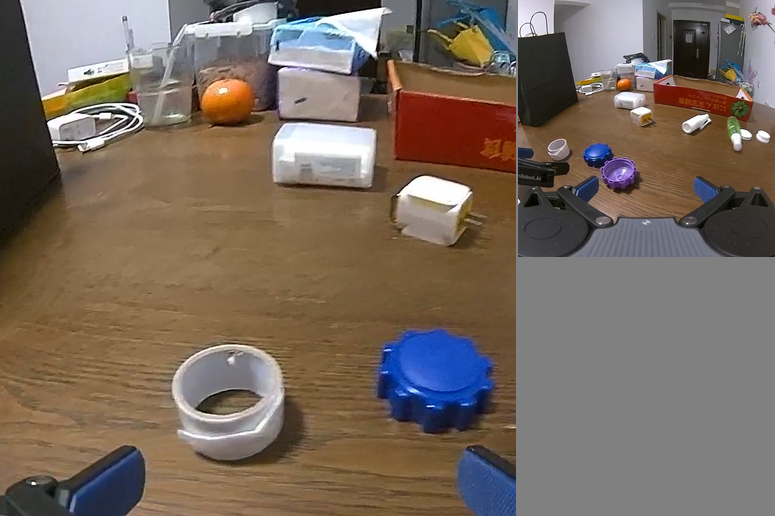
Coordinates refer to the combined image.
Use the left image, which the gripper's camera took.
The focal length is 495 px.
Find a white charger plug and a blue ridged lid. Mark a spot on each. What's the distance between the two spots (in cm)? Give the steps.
White charger plug: at (434, 210), depth ≈ 31.8 cm
Blue ridged lid: at (434, 381), depth ≈ 20.6 cm
Gap across the image ≈ 10.8 cm
Depth gap = 31.8 - 20.6 = 11.2 cm
Distance = sqrt(gap across the image^2 + depth gap^2) = sqrt(10.8^2 + 11.2^2) = 15.6 cm
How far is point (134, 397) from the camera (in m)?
0.23
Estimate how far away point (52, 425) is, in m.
0.21
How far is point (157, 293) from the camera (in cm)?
29.0
